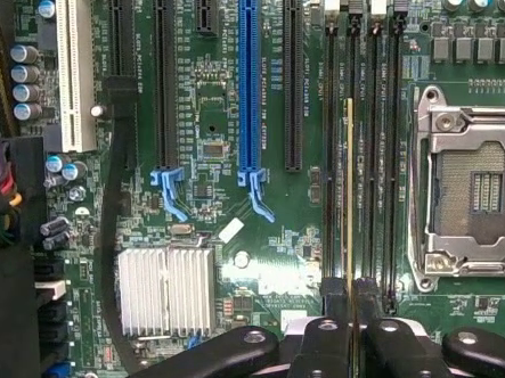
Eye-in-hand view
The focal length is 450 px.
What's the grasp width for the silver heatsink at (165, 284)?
4.7 centimetres
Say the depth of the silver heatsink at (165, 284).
22.0 centimetres
